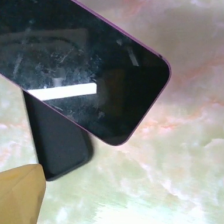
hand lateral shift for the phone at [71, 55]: 4.0 cm to the left.
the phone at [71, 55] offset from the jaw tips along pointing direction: 7.2 cm.
